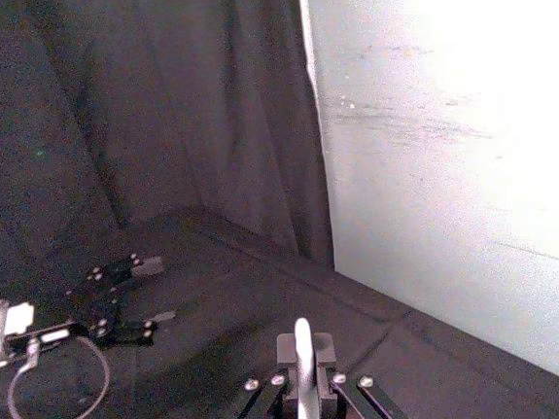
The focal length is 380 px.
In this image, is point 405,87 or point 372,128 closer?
point 405,87

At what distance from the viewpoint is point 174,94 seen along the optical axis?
805 millimetres

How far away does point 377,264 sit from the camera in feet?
3.073

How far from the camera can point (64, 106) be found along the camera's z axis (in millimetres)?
708

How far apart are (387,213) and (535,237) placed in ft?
0.952

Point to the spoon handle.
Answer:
[303, 371]

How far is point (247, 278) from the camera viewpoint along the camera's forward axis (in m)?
0.595

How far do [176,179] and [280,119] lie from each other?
0.908 feet

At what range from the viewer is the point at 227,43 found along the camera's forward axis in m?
0.797

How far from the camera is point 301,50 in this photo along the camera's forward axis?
2.706ft

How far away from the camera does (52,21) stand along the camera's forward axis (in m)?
0.658

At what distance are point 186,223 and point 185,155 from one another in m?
0.162

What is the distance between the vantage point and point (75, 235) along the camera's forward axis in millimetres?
789

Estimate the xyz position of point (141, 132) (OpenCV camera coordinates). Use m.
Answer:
(-0.292, -0.163, 0.804)

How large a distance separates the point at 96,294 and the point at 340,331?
280 mm

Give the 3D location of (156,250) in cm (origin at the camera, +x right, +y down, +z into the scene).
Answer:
(-23.3, 7.7, 72.2)

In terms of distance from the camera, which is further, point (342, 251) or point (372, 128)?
point (342, 251)

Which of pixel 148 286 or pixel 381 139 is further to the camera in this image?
pixel 381 139
